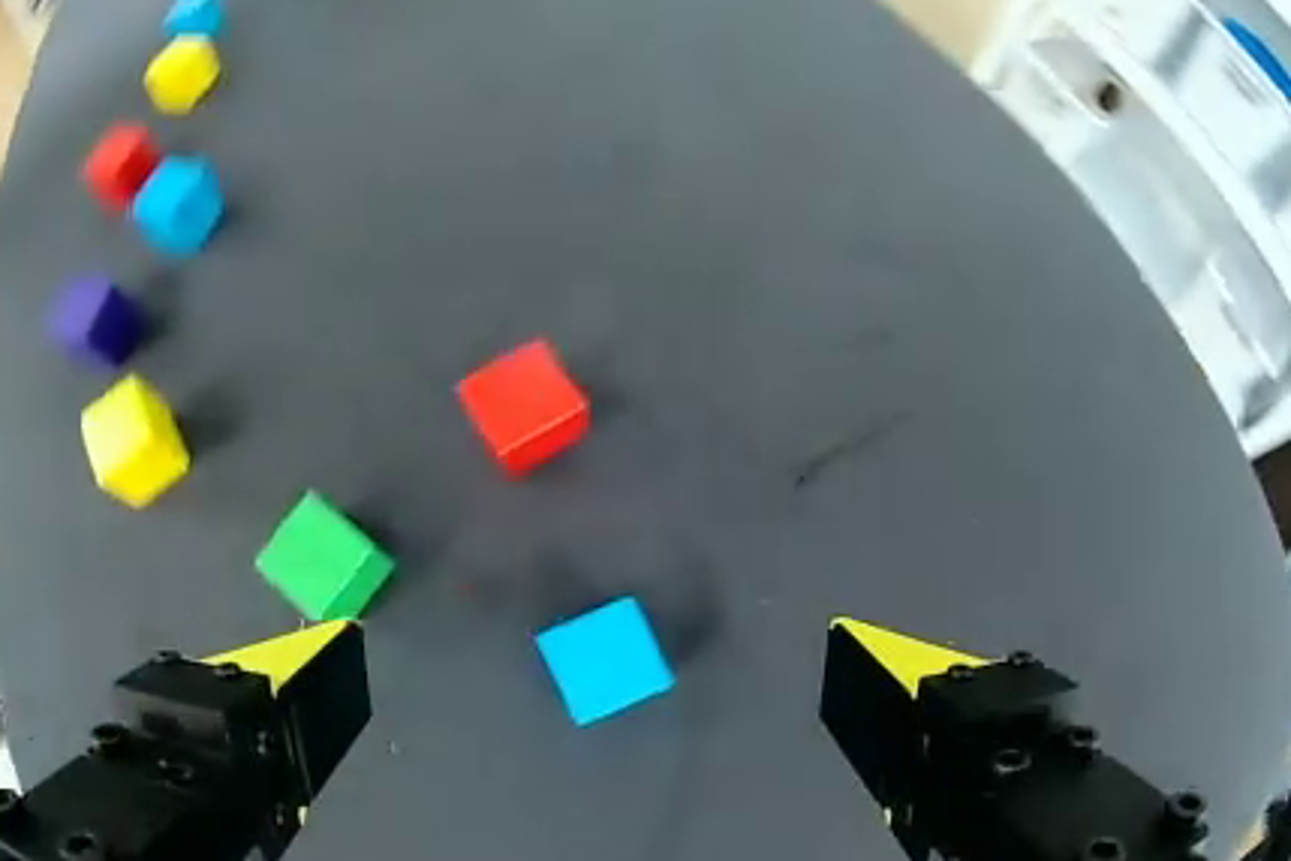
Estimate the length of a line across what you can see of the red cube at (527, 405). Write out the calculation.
True size ≈ 3.3 cm
Endpoints: (481, 435), (568, 380)
Apparent size = sqrt((568 - 481)^2 + (435 - 380)^2) = 103 px
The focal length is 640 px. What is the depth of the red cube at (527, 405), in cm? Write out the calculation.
Distance = focal length * true size / apparent size = 640 * 3.3 / 103 = 20.5 cm
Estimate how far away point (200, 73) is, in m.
0.284
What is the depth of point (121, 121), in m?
0.284
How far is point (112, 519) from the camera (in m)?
0.195
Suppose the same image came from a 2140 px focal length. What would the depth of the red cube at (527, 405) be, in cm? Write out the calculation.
Distance = focal length * true size / apparent size = 2140 * 3.3 / 103 = 68.6 cm
